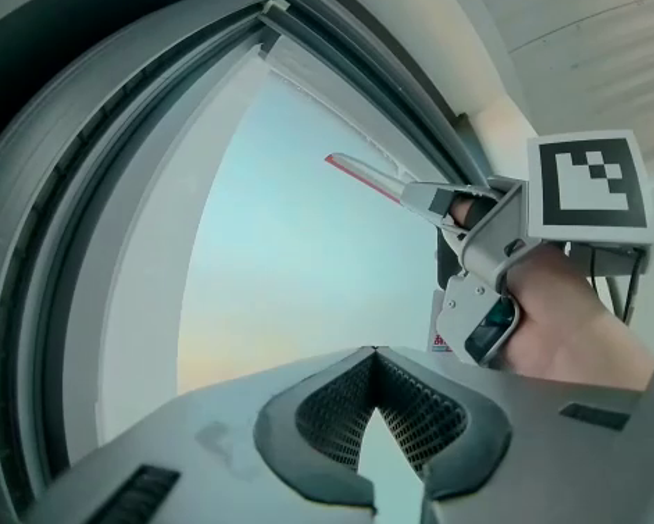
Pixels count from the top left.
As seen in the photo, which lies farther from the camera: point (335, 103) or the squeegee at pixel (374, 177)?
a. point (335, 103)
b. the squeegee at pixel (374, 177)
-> a
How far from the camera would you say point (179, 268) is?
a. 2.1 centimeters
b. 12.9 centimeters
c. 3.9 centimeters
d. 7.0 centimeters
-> b
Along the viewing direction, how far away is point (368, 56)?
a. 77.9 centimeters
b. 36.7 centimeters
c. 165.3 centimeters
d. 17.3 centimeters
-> d
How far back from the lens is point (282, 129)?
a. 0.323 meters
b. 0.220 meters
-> b
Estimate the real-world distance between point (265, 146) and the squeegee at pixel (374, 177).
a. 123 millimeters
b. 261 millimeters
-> a
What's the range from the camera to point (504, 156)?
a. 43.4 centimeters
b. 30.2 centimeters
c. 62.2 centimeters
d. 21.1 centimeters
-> c
